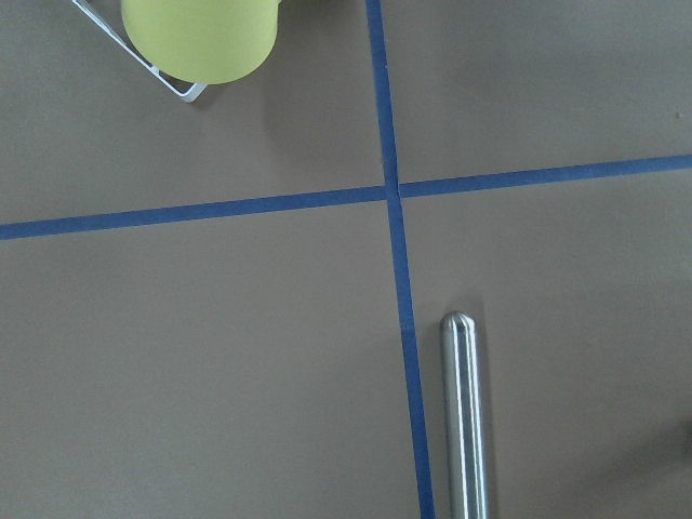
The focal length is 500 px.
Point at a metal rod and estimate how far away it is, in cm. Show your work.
Position in the image: (460, 356)
Endpoints: (446, 417), (481, 415)
Apparent size = √((481 - 446)² + (417 - 415)²) = 35 px
Physical size ≈ 2.3 cm
Depth = focal length · physical size / apparent size = 500 · 2.3 / 35 = 32.9 cm
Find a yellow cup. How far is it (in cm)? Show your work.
Position in the image: (210, 42)
Endpoints: (132, 42), (274, 42)
Apparent size = 274 - 132 = 142 px
Physical size ≈ 6.6 cm
Depth = focal length · physical size / apparent size = 500 · 6.6 / 142 = 23.2 cm
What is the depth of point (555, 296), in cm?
34.3
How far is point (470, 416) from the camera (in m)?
0.331
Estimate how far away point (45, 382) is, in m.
0.323
